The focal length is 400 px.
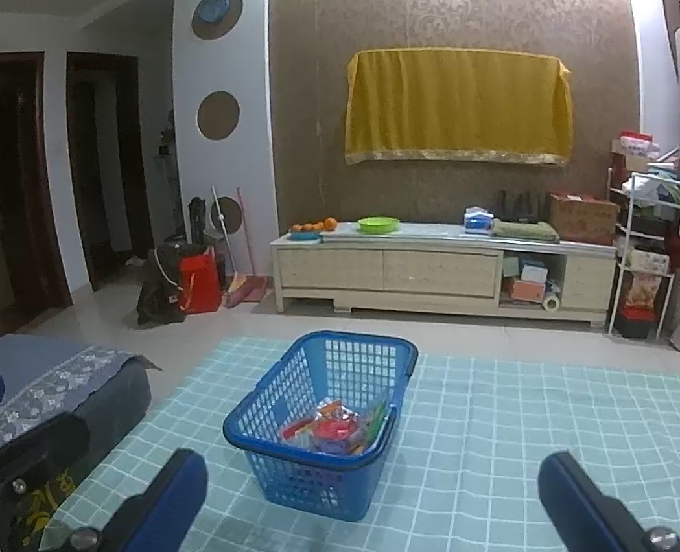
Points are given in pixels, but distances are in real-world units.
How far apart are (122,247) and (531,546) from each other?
170.87 inches

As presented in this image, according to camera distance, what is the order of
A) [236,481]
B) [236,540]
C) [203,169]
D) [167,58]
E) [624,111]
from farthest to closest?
1. [167,58]
2. [203,169]
3. [624,111]
4. [236,481]
5. [236,540]

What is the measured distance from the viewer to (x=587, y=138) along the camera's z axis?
5.702ft

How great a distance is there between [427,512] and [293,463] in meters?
0.186

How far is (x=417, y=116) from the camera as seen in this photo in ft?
6.254

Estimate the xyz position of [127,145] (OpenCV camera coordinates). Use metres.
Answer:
(-2.091, -1.356, 3.369)

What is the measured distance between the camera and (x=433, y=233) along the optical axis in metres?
1.885

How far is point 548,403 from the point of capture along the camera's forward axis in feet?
1.873

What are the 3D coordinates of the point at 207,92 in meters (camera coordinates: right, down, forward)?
(-0.834, -1.171, 2.211)

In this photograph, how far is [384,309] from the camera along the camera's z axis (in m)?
1.974

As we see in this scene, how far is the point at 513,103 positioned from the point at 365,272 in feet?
3.838

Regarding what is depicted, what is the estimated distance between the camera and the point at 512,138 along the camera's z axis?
1.814m

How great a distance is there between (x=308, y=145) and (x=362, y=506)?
2.091 meters

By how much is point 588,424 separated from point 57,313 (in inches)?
128.36

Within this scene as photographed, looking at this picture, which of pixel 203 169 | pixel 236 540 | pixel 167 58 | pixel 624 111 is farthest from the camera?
pixel 167 58

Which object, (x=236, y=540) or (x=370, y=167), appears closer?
(x=236, y=540)

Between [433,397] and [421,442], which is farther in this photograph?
[433,397]

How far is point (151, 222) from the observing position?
3.604 m

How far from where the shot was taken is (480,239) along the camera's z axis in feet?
5.743

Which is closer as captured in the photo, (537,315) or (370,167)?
(537,315)

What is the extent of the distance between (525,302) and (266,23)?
7.023 ft

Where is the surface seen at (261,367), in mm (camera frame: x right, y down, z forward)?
(-156, 175, 755)

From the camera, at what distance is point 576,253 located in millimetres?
1637
